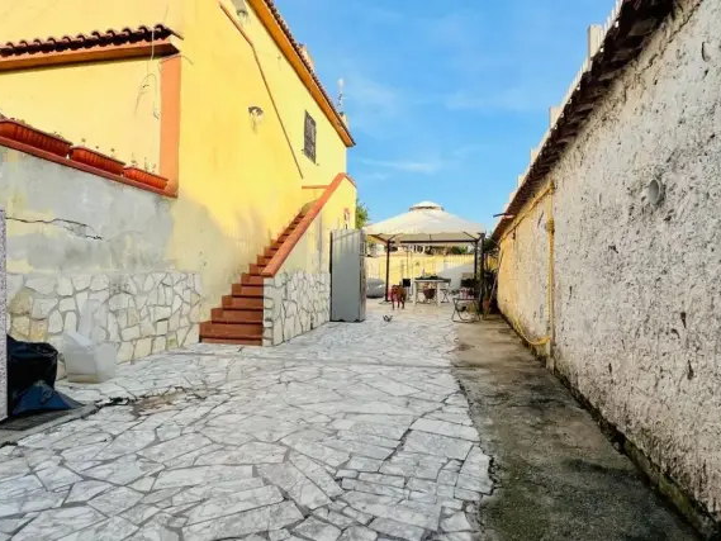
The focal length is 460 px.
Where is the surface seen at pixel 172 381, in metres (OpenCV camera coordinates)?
(-2.09, 1.24, 5.09)

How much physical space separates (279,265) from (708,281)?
6250 mm

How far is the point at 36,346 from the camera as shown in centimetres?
396

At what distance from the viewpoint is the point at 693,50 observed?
2.56 metres

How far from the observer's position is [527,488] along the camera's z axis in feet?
9.07

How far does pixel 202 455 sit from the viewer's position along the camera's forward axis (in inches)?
123

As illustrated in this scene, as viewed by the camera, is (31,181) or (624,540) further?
(31,181)

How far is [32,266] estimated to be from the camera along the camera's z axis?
4756 millimetres

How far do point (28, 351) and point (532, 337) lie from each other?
6.72m

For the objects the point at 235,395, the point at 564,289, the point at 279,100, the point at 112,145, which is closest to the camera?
the point at 235,395

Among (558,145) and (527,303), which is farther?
(527,303)

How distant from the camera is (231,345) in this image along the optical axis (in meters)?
7.51

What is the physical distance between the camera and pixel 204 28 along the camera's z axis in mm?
7723

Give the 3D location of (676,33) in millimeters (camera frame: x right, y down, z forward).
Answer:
(1850, -1391, 2769)

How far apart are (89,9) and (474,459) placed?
30.1 ft

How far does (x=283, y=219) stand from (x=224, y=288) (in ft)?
10.9

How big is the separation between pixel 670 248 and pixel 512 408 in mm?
2209

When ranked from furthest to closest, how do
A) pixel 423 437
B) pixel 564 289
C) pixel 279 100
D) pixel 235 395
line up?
pixel 279 100 → pixel 564 289 → pixel 235 395 → pixel 423 437

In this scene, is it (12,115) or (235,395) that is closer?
(235,395)

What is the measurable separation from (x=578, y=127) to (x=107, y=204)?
218 inches

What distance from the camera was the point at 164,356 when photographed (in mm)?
6433

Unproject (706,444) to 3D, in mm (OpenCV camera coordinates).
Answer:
(1685, 847, 2305)

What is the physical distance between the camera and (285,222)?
11.5 metres
